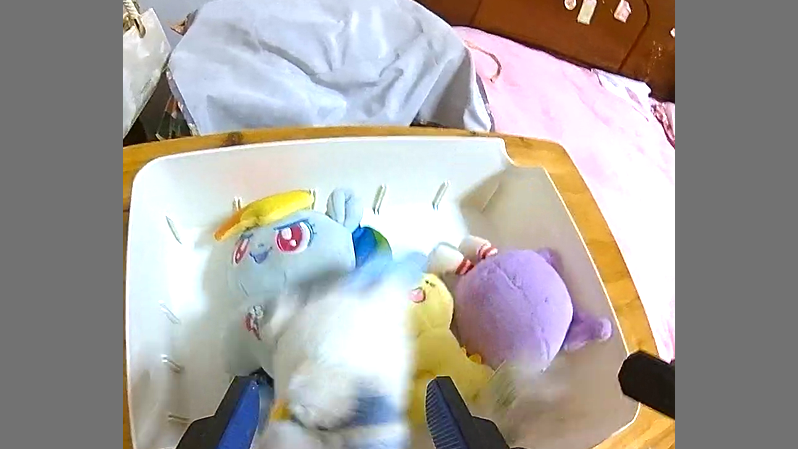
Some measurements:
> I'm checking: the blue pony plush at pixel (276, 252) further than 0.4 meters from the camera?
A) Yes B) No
B
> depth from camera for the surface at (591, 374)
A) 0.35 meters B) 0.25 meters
B
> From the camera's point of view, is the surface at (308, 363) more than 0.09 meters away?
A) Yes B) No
A
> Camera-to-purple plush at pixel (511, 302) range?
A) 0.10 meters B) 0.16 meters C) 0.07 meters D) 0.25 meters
D
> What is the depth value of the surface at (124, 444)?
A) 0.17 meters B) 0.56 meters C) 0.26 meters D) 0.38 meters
A
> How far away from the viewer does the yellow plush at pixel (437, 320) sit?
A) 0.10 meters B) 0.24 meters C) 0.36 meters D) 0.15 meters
B
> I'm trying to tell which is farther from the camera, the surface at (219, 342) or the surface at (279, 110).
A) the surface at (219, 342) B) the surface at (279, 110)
B
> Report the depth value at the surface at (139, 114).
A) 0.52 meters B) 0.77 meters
A
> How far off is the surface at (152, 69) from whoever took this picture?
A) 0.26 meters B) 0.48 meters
B
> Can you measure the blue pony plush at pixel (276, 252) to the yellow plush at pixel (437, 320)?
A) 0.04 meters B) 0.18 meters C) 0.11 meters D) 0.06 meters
C
